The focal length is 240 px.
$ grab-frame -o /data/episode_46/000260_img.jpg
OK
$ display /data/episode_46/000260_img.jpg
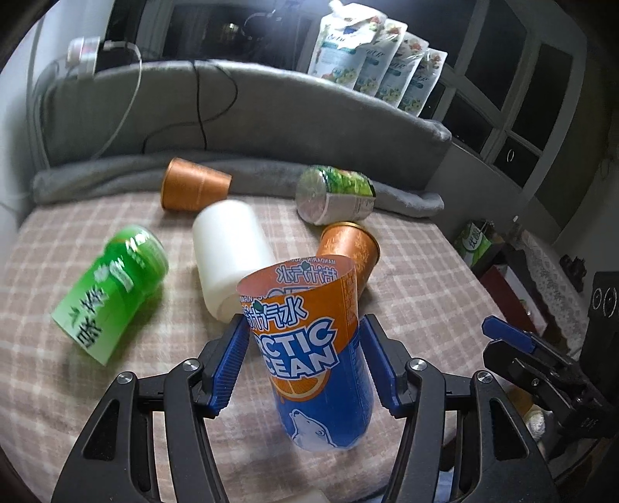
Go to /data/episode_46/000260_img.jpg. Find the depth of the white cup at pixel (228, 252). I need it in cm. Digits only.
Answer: 18.2
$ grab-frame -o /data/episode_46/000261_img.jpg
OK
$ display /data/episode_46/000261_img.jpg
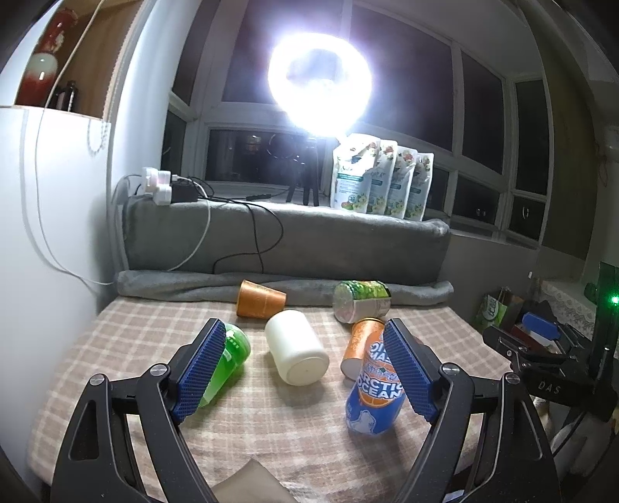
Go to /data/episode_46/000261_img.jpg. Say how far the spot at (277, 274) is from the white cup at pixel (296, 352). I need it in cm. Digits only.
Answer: 26.2
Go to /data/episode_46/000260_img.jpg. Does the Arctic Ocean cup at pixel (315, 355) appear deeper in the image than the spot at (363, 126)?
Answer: No
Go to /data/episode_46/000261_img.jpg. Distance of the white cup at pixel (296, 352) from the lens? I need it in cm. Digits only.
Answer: 27.9
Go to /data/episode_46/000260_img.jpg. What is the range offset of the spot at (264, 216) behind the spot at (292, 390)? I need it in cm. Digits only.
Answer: 23.8
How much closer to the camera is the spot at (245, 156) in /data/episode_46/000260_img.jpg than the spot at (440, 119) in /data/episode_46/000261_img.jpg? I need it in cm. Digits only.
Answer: 85.0
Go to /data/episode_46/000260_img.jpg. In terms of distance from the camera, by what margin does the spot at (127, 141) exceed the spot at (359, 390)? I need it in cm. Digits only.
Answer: 16.7
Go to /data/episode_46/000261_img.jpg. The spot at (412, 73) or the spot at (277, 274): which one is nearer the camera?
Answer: spot at (277, 274)
